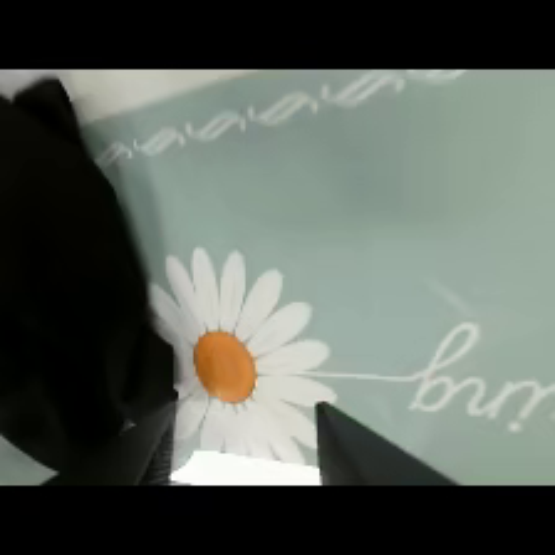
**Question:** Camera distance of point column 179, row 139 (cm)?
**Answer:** 27.5

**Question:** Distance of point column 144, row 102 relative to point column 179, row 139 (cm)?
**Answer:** 2.8

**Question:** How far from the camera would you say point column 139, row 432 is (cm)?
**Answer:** 16.4

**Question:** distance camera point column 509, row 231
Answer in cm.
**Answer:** 20.1

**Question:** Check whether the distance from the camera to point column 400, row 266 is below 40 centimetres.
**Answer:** yes

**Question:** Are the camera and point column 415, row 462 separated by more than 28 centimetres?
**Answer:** no

